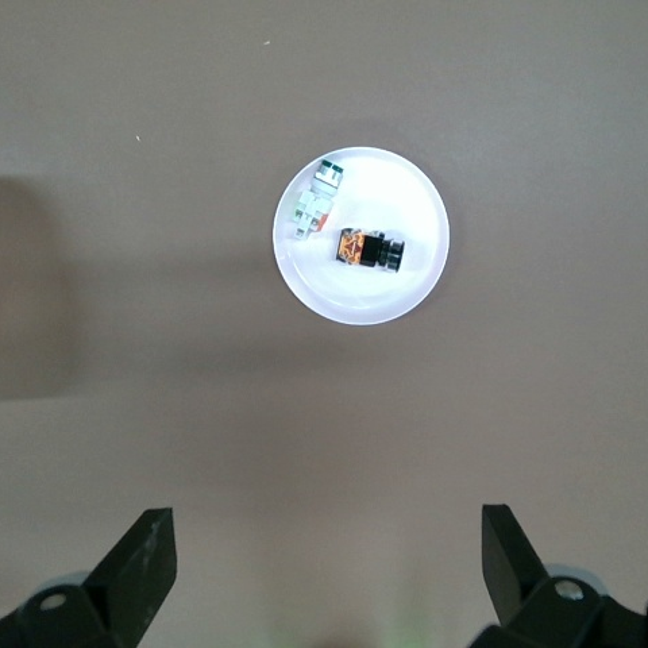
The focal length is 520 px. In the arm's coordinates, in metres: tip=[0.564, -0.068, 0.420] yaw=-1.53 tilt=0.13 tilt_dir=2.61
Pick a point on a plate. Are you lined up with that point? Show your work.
Plate: pixel (373, 304)
Going straight down, the gripper lands at: (376, 293)
Offset right in the image ≈ -0.002 m
Offset up in the image ≈ -0.011 m
Image right, in the arm's axes = (cos(yaw), sin(yaw)) = (cos(-1.53), sin(-1.53)) = (0.041, -0.999)
Image up, in the arm's axes = (-sin(yaw), cos(yaw)) = (0.999, 0.041)
Move = offset right * image right + offset up * image up = -0.002 * (0.041, -0.999) + (-0.011) * (0.999, 0.041) = (-0.011, 0.002) m
New position = tip + move = (0.564, -0.068) + (-0.011, 0.002) = (0.553, -0.066) m
Length of the move = sqrt((-0.011)^2 + 0.002^2) = 0.011 m
Lined up (within 0.02 m)? 0.011 < 0.02, so yes
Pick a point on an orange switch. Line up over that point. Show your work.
Orange switch: pixel (371, 249)
Going straight down, the gripper lands at: (376, 293)
Offset right in the image ≈ -0.003 m
Offset up in the image ≈ 0.051 m
Image right, in the arm's axes = (cos(yaw), sin(yaw)) = (cos(-1.53), sin(-1.53)) = (0.041, -0.999)
Image up, in the arm's axes = (-sin(yaw), cos(yaw)) = (0.999, 0.041)
Move = offset right * image right + offset up * image up = -0.003 * (0.041, -0.999) + 0.051 * (0.999, 0.041) = (0.051, 0.005) m
New position = tip + move = (0.564, -0.068) + (0.051, 0.005) = (0.615, -0.063) m
Length of the move = sqrt(0.051^2 + 0.005^2) = 0.051 m
Already lined up (within 0.02 m)? 0.051 >= 0.02, so no
